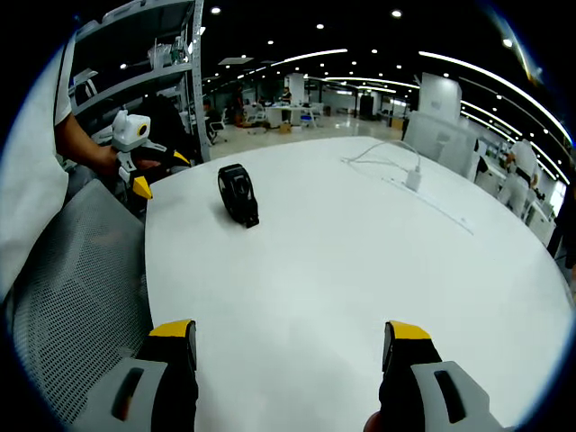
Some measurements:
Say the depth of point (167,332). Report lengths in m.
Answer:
0.081 metres.
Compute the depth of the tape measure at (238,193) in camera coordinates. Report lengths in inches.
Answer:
11.6 inches.
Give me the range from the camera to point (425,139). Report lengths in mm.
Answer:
837 millimetres.
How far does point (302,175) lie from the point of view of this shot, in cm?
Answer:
43.6 centimetres.
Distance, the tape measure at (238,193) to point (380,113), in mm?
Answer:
5950 millimetres.
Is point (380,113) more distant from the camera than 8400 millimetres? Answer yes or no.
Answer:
No.
